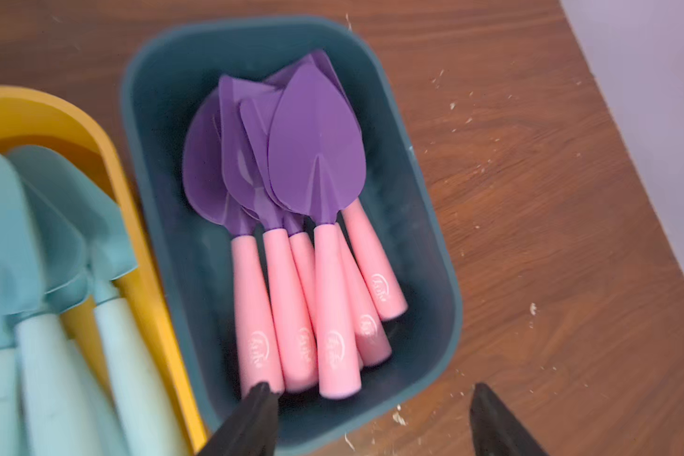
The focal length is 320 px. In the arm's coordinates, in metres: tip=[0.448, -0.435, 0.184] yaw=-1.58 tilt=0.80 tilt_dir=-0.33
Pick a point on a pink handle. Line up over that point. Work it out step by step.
Pink handle: at (375, 268)
Where the gripper would land: (309, 344)
Gap right in the image ≈ 0.050 m
Gap up in the image ≈ 0.048 m
Image right, in the arm's axes = (cos(yaw), sin(yaw)) = (cos(-1.58), sin(-1.58)) = (-0.009, -1.000)
Image up, in the arm's axes = (-sin(yaw), cos(yaw)) = (1.000, -0.009)
Move = gap right · image right + gap up · image up = 0.050 · (-0.009, -1.000) + 0.048 · (1.000, -0.009) = (0.048, -0.050) m
New position = tip + move = (0.448, -0.435) + (0.048, -0.050) = (0.496, -0.485) m
Distance to move = √(0.048² + (-0.050)²) = 0.069 m
Lined up before the move (within 0.02 m)? 0.069 ≥ 0.02, so no
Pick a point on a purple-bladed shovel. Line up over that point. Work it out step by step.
Purple-bladed shovel: at (243, 182)
Where the gripper would land: (309, 344)
Gap right in the image ≈ -0.051 m
Gap up in the image ≈ 0.101 m
Image right, in the arm's axes = (cos(yaw), sin(yaw)) = (cos(-1.58), sin(-1.58)) = (-0.009, -1.000)
Image up, in the arm's axes = (-sin(yaw), cos(yaw)) = (1.000, -0.009)
Move = gap right · image right + gap up · image up = -0.051 · (-0.009, -1.000) + 0.101 · (1.000, -0.009) = (0.101, 0.050) m
New position = tip + move = (0.448, -0.435) + (0.101, 0.050) = (0.549, -0.385) m
Distance to move = √(0.101² + 0.050²) = 0.113 m
Lined up before the move (within 0.02 m)? 0.113 ≥ 0.02, so no
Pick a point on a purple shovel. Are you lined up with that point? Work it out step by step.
Purple shovel: at (316, 151)
Where the gripper would land: (309, 344)
Gap right in the image ≈ -0.002 m
Gap up in the image ≈ 0.126 m
Image right, in the arm's axes = (cos(yaw), sin(yaw)) = (cos(-1.58), sin(-1.58)) = (-0.009, -1.000)
Image up, in the arm's axes = (-sin(yaw), cos(yaw)) = (1.000, -0.009)
Move = gap right · image right + gap up · image up = -0.002 · (-0.009, -1.000) + 0.126 · (1.000, -0.009) = (0.126, 0.001) m
New position = tip + move = (0.448, -0.435) + (0.126, 0.001) = (0.574, -0.434) m
Distance to move = √(0.126² + 0.001²) = 0.126 m
Lined up (within 0.02 m)? 0.126 ≥ 0.02, so no
